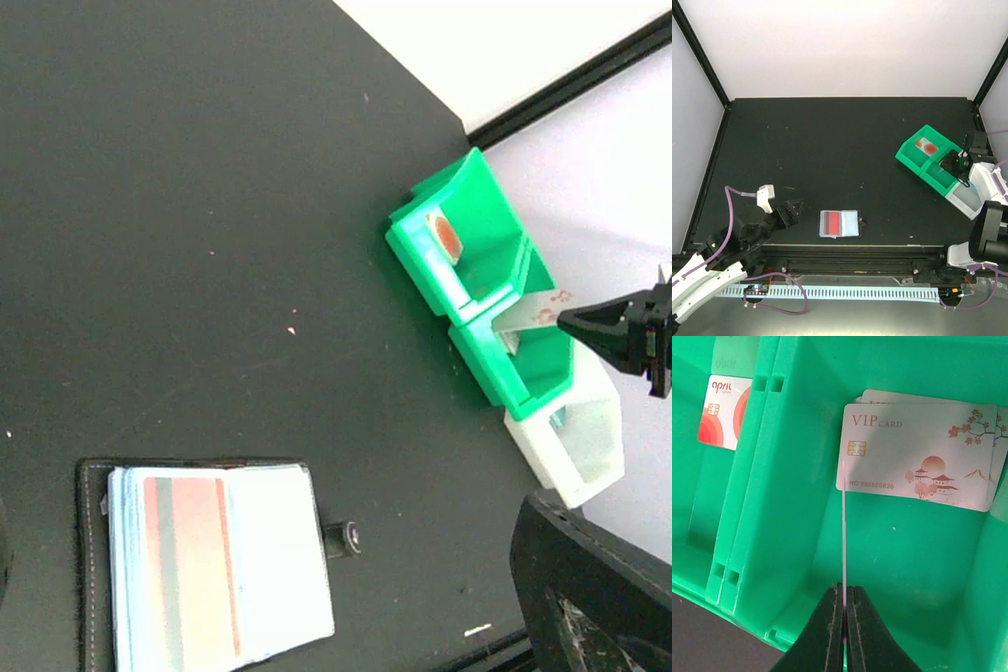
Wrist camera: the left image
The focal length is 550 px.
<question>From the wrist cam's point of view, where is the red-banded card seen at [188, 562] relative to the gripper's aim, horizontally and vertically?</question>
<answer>3.5 cm to the left, 13.3 cm down</answer>
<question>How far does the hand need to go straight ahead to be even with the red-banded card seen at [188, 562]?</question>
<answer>11.4 cm</answer>
